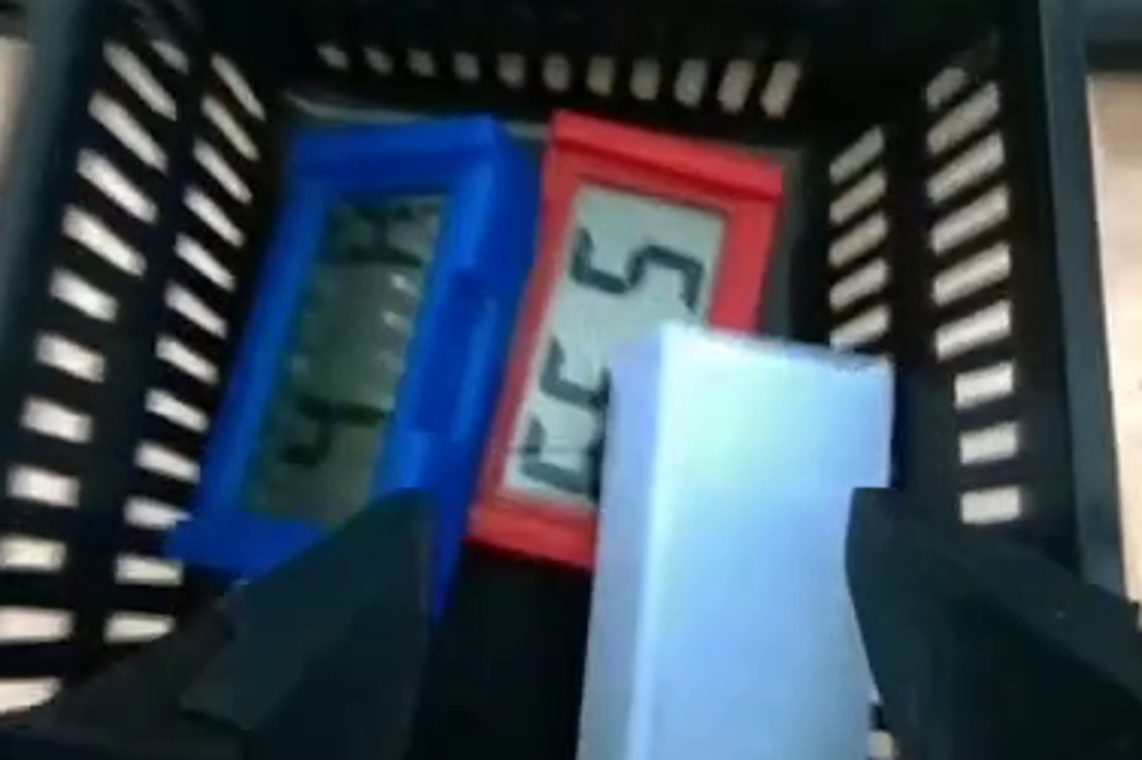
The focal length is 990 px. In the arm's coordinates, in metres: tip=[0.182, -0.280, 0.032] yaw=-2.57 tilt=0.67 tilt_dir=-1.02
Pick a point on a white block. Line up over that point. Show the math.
White block: at (722, 601)
Going straight down, the gripper lands at: (632, 531)
Gap right in the picture: about 0.010 m
Gap up in the picture: about -0.008 m
Picture right, in the arm's axes = (cos(yaw), sin(yaw)) = (cos(-2.57), sin(-2.57)) = (-0.841, -0.541)
Picture up, in the arm's axes = (-sin(yaw), cos(yaw)) = (0.541, -0.841)
Move = gap right * picture right + gap up * picture up = 0.010 * (-0.841, -0.541) + (-0.008) * (0.541, -0.841) = (-0.013, 0.001) m
Goal = tip + move = (0.182, -0.280) + (-0.013, 0.001) = (0.169, -0.279) m
Length of the move = sqrt((-0.013)^2 + 0.001^2) = 0.013 m
Lined up before the move (within 0.02 m)? 0.013 < 0.02, so yes
